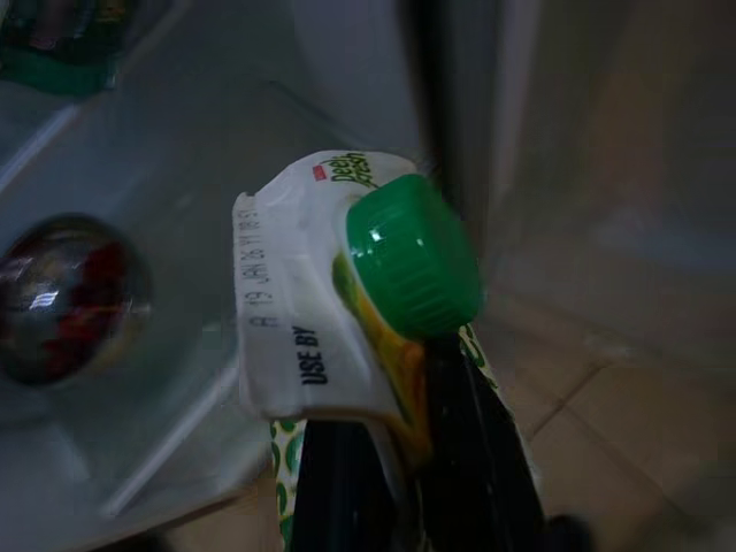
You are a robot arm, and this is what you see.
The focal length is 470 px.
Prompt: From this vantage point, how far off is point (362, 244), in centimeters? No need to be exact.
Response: 7 cm

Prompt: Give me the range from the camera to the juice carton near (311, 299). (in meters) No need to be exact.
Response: 0.07 m

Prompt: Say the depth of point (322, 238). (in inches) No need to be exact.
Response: 3 in

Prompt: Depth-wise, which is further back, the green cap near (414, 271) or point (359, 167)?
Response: point (359, 167)

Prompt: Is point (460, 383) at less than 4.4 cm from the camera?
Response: no

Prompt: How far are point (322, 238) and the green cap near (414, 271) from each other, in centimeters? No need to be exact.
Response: 2 cm

